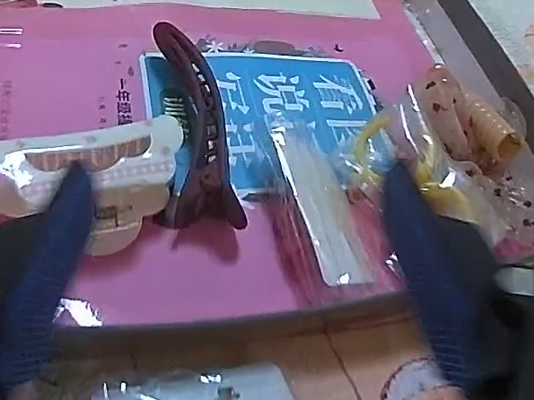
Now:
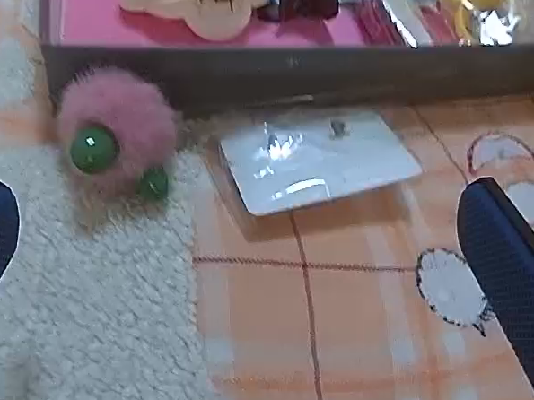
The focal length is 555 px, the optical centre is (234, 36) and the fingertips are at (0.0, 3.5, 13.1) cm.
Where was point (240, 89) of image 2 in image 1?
[113, 349]
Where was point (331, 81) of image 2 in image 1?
[224, 331]
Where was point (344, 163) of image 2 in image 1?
out of view
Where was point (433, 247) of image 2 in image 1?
out of view
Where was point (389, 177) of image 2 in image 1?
out of view
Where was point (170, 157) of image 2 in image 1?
out of view
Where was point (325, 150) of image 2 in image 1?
out of view
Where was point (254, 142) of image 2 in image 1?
out of view
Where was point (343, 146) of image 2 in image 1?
out of view
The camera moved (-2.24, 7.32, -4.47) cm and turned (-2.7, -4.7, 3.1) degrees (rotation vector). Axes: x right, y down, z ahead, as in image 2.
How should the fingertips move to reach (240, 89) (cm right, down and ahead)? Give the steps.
In image 1: (113, 349)
Lens distortion: too large to triangulate
Depth ≈ 20.1 cm
Right of the camera = (x − centre x) × depth ÷ focal length = (240 − 234) × 20.1 ÷ 555 = 0.2 cm
Down from the camera = (y − centre y) × depth ÷ focal length = (89 − 36) × 20.1 ÷ 555 = 1.9 cm
From the fingertips = (right, down, depth) − fingertips = (0.2, 1.9, 20.1) − (0.0, 3.5, 13.1) = (0.2, -1.6, 7.0) cm
If I closed now, would that point be between the fingertips? no
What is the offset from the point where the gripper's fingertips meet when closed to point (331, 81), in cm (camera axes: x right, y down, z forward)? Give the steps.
In image 1: (224, 331)
Lens distortion: too large to triangulate
Depth ≈ 20.9 cm
Right of the camera = (x − centre x) × depth ÷ focal length = (331 − 234) × 20.9 ÷ 555 = 3.7 cm
Down from the camera = (y − centre y) × depth ÷ focal length = (81 − 36) × 20.9 ÷ 555 = 1.7 cm
From the fingertips = (right, down, depth) − fingertips = (3.7, 1.7, 20.9) − (0.0, 3.5, 13.1) = (3.7, -1.8, 7.8) cm
If I closed now, would that point be between the fingertips? no
